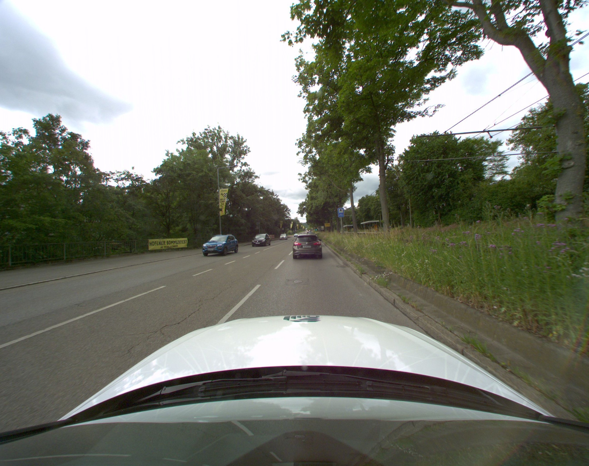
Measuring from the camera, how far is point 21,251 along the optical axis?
37.1ft

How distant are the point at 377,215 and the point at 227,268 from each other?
56.4 meters

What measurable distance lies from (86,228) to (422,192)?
116 ft

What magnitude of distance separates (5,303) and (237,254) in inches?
477

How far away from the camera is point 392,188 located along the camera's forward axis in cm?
4193

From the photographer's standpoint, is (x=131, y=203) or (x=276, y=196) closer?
(x=131, y=203)

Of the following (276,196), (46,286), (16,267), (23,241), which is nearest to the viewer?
(46,286)

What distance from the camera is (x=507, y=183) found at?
19.9 metres

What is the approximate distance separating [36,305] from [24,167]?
42.6 ft

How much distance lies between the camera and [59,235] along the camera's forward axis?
53.2 ft

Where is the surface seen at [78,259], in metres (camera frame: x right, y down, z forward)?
(-13.93, 1.76, 13.91)

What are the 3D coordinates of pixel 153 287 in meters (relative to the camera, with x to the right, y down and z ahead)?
(-4.23, 1.60, 6.42)

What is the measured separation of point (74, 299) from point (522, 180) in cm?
2972

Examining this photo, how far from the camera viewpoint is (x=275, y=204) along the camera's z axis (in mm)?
70059

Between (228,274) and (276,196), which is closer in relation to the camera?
(228,274)

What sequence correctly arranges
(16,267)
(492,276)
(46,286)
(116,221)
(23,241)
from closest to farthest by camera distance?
(492,276) → (46,286) → (16,267) → (23,241) → (116,221)

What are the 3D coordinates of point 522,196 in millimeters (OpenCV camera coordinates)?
(20193, -3123, 19826)

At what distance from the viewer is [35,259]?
39.1 ft

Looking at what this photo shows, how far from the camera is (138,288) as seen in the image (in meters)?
6.34

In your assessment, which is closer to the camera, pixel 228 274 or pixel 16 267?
pixel 228 274

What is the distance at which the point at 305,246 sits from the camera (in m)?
12.6

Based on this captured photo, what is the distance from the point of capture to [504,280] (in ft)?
8.91

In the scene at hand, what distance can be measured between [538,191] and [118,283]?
27.8m
